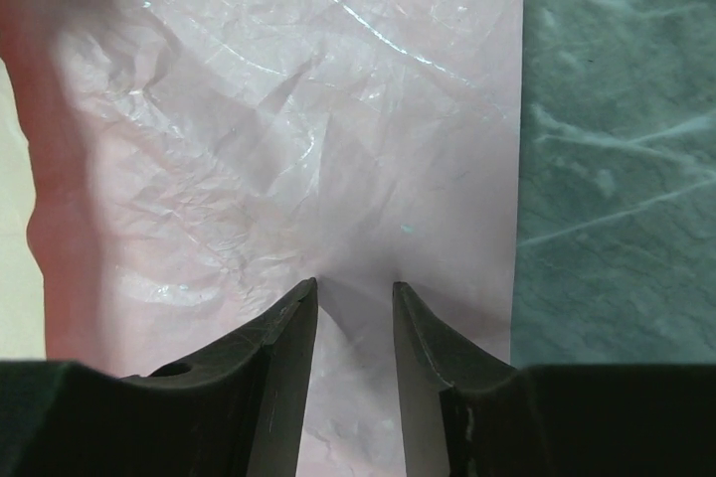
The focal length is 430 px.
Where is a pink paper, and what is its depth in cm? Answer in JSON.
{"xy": [272, 138], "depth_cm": 13.5}
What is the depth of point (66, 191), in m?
0.148
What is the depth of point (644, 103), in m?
0.125
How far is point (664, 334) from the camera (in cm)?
15.0
